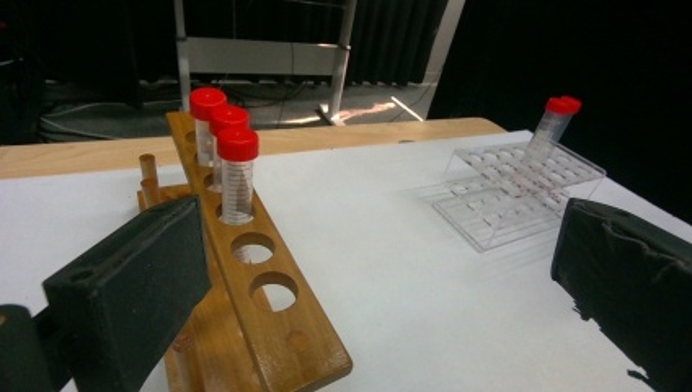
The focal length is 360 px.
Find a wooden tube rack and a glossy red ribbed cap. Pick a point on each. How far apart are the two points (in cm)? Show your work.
Wooden tube rack: pixel (294, 348), depth ≈ 14.4 cm
Glossy red ribbed cap: pixel (208, 97), depth ≈ 20.9 cm
Difference across the image ≈ 13.5 cm
Depth difference = 20.9 − 14.4 = 6.5 cm
Straight-line distance = √(difference across the image² + depth difference²) = √(13.5² + 6.5²) = 15.0 cm
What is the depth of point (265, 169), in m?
0.394
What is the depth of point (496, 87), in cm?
144.4
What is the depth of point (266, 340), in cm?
14.4
